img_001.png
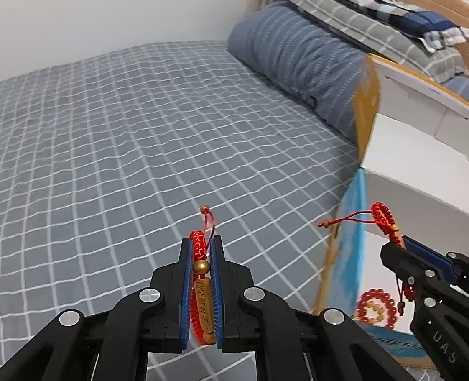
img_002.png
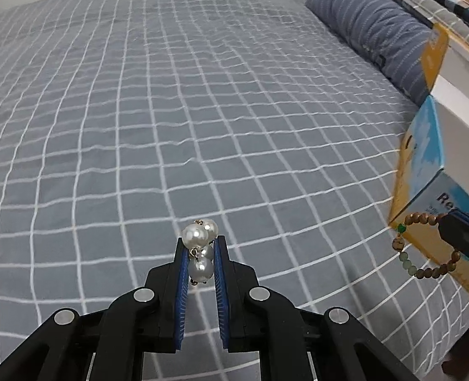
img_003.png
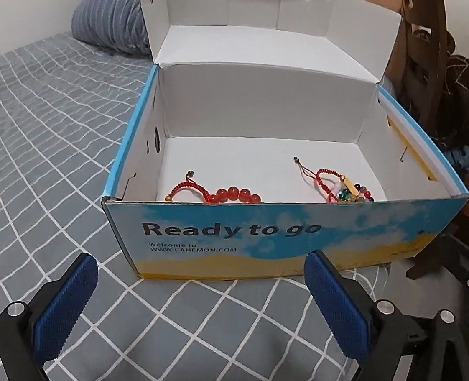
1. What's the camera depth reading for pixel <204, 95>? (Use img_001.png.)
0.742 m
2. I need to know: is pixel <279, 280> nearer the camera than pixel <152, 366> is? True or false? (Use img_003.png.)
false
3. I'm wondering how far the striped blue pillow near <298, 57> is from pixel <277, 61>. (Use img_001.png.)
0.090 m
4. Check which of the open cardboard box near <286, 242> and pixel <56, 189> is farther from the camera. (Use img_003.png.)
pixel <56, 189>
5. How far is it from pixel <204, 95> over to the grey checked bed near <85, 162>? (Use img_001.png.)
0.420 m
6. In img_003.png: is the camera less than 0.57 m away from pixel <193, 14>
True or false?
true
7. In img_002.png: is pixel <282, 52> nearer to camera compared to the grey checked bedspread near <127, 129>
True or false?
false
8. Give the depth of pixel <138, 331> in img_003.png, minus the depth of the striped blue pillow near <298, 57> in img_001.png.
-0.510 m
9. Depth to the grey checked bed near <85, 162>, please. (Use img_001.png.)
0.466 m
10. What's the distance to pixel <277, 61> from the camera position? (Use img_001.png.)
0.759 m
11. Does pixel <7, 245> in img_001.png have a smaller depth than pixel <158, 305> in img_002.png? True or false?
false
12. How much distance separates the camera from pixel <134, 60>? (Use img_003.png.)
0.666 m
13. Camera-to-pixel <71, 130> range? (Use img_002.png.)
0.287 m
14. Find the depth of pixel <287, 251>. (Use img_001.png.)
0.367 m
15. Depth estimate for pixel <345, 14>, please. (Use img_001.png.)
0.584 m
